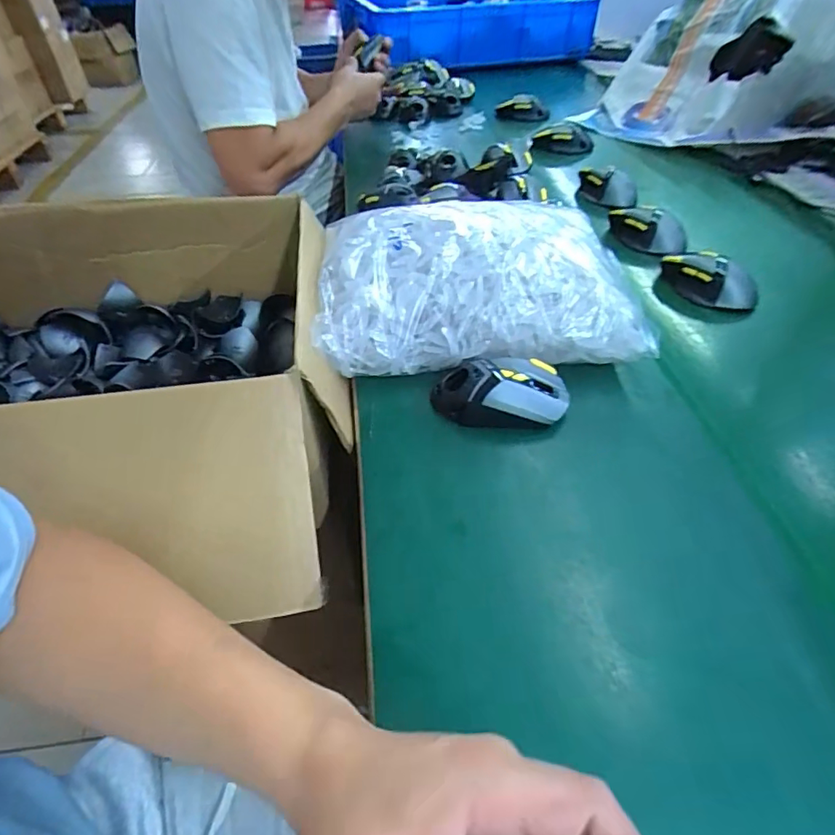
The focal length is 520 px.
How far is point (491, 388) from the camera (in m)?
0.448
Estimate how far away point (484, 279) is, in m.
0.489
